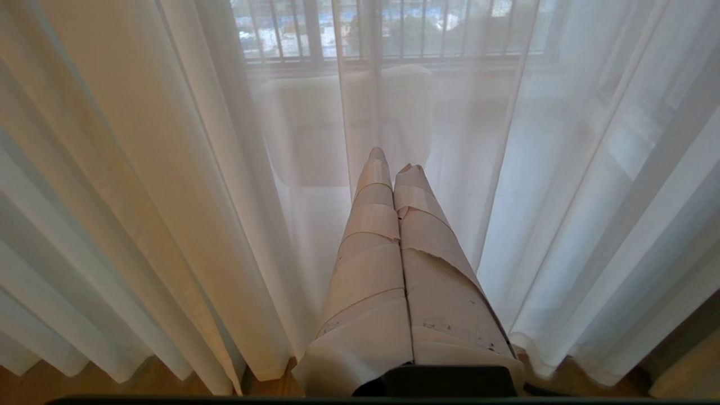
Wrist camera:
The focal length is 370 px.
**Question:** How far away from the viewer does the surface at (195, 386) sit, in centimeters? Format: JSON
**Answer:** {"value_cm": 104.3}

